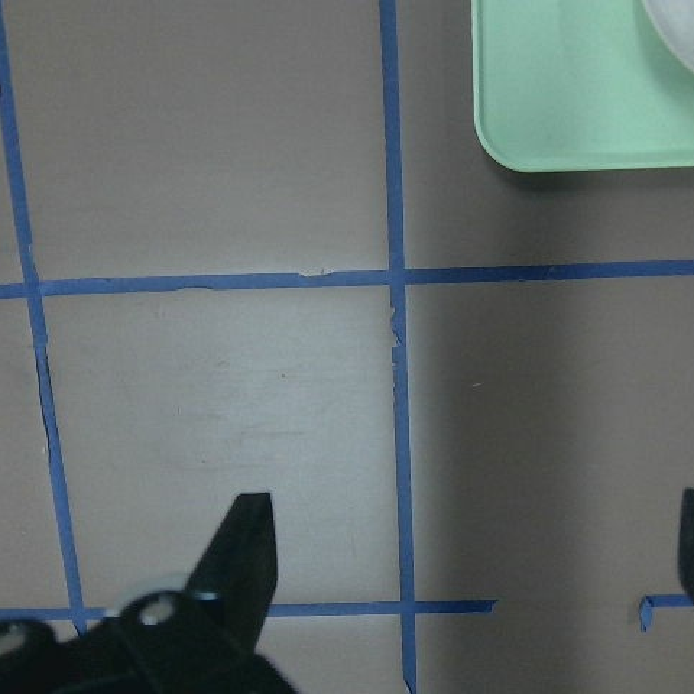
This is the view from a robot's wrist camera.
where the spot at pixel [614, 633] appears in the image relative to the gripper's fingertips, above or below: below
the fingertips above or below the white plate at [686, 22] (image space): below
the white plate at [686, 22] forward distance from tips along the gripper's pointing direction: 295 mm
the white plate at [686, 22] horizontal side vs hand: right
